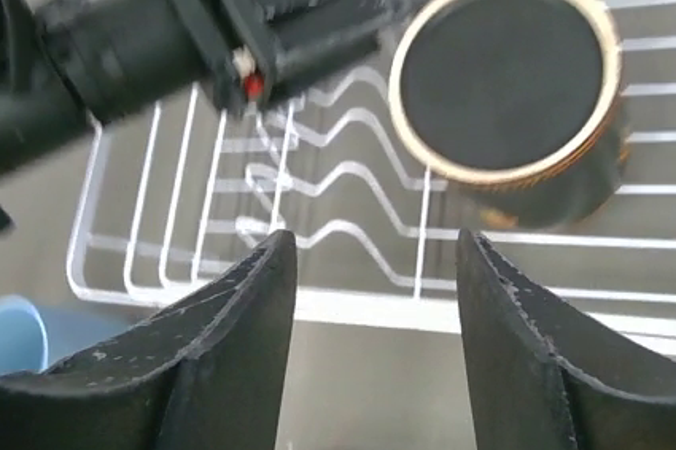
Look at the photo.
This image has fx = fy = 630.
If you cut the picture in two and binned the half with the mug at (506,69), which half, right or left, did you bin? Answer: right
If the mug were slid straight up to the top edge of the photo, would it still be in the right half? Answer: yes
